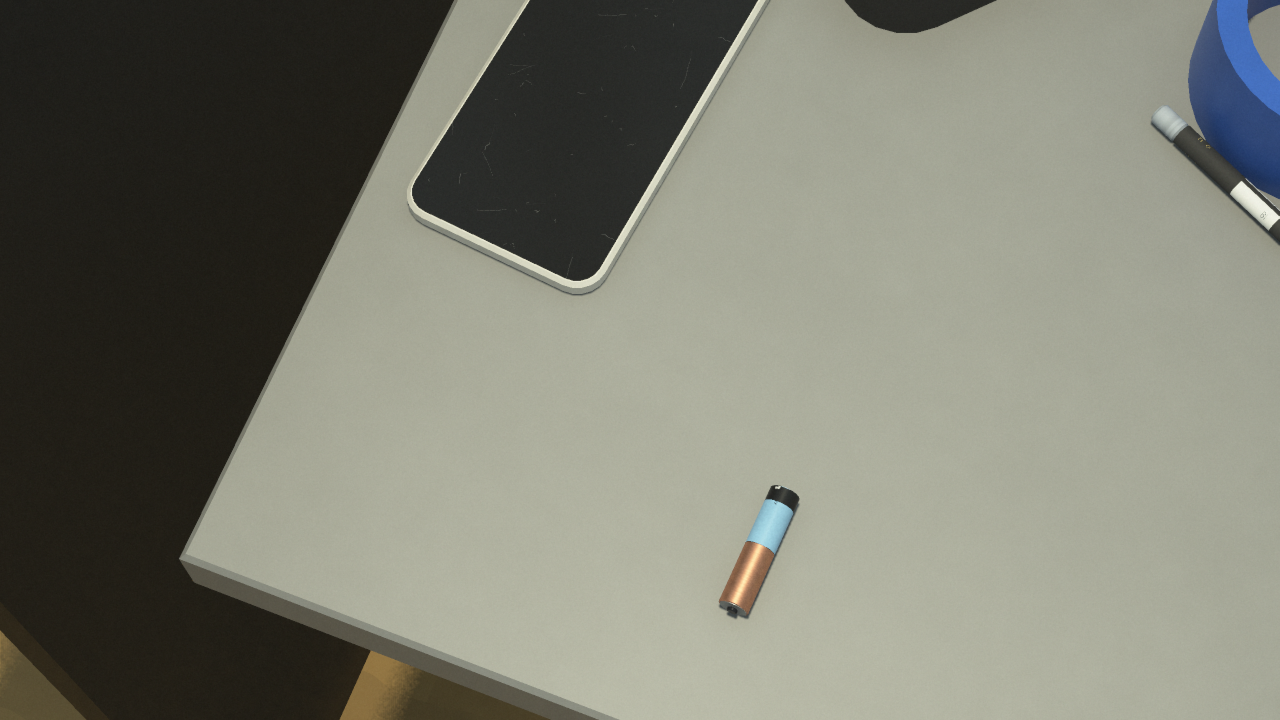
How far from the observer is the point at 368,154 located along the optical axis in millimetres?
1168

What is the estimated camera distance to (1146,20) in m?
0.837

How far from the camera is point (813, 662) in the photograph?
2.441 ft

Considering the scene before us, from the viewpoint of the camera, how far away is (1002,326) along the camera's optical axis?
790 millimetres

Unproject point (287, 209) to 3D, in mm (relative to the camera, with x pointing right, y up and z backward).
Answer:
(-166, 71, -1078)

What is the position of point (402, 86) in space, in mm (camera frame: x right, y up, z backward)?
(-123, 142, -1184)

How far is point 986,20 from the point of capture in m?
0.838

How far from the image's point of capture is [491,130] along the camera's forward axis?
0.814 meters

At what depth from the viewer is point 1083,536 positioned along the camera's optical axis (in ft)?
2.491

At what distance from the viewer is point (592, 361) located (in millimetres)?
787

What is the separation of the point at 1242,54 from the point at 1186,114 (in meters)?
0.049

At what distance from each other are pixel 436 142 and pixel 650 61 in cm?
8.3

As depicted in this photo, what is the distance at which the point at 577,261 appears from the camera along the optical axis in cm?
79.3

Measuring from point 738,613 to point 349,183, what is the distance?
47.6cm

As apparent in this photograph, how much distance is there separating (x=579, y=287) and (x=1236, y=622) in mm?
246

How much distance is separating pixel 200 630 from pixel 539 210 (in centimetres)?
45.7

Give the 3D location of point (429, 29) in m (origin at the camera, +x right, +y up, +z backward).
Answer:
(-0.110, 0.173, -1.195)

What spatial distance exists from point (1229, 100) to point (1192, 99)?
34mm
